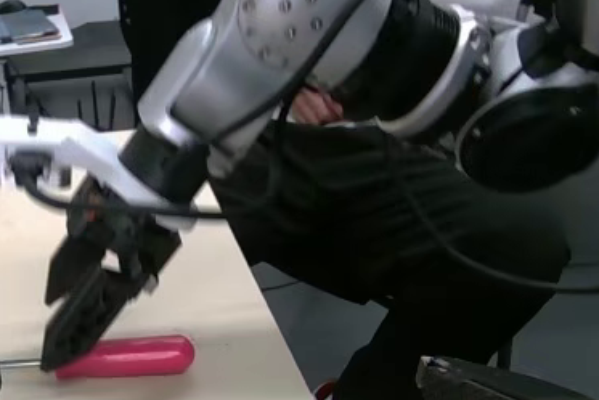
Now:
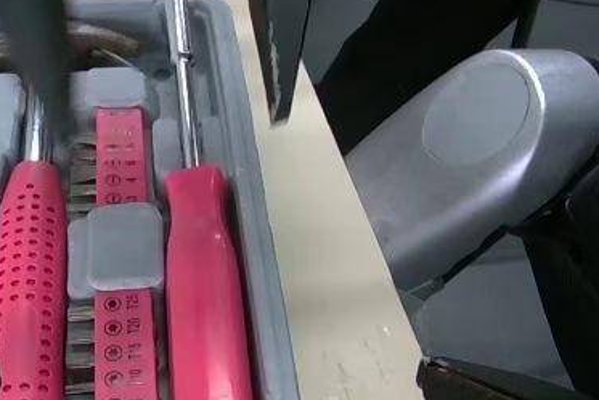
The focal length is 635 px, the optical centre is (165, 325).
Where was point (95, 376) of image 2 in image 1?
out of view
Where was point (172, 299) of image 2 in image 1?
out of view
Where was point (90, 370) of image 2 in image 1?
out of view
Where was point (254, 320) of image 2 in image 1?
out of view
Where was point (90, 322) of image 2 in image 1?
out of view
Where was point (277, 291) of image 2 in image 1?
out of view
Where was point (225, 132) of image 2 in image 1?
out of view
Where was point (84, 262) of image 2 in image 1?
out of view
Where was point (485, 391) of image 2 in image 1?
on the gripper
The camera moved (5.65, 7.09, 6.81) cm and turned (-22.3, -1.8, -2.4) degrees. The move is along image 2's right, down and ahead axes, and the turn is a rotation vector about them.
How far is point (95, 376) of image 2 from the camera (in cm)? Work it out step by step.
Match in image 1: out of view, so can't triangulate
Estimated depth ≈ 17.1 cm
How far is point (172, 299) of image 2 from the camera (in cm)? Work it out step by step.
Match in image 1: out of view, so can't triangulate
Estimated depth ≈ 17.5 cm
